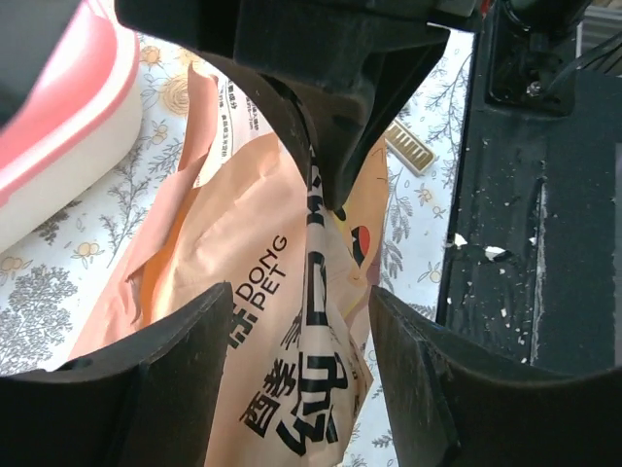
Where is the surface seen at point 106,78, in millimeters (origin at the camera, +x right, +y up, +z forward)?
(-121, 98, 232)

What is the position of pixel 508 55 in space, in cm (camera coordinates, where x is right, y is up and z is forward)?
(17.4, 15.3, 31.8)

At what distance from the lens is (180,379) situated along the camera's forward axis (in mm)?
76

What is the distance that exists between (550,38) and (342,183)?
0.300 m

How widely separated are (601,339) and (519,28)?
10.18 inches

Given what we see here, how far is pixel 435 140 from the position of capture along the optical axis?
30.5 cm

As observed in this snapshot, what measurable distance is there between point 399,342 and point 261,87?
0.085 metres

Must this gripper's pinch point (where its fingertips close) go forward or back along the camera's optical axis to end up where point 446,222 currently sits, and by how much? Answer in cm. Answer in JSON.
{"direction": "forward", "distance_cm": 13.9}

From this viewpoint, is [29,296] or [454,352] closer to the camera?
[454,352]

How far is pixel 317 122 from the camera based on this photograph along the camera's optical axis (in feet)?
0.396

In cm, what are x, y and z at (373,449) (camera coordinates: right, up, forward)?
(4.7, -14.1, 25.0)

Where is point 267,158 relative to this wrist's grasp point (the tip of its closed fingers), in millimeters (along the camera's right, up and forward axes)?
(-15, 53, 22)

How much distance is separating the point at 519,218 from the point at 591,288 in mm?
70

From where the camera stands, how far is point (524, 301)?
0.274 m

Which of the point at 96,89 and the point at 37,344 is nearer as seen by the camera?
the point at 96,89

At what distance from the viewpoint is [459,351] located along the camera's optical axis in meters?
0.075

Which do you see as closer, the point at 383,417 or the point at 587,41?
the point at 383,417

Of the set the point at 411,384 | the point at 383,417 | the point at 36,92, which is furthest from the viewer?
the point at 36,92

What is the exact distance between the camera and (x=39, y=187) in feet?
0.838

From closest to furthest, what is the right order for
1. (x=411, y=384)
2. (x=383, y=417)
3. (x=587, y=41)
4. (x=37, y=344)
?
1. (x=411, y=384)
2. (x=383, y=417)
3. (x=37, y=344)
4. (x=587, y=41)

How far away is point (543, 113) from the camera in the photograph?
1.013 feet

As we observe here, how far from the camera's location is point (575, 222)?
11.27 inches

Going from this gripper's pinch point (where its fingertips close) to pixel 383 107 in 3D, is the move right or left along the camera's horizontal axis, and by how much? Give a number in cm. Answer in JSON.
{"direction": "right", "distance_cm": 3.0}

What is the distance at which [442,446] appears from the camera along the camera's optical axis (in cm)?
6.3

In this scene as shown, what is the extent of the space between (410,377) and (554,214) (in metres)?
0.277

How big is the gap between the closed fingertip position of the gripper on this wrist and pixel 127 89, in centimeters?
18.4

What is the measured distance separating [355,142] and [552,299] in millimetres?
235
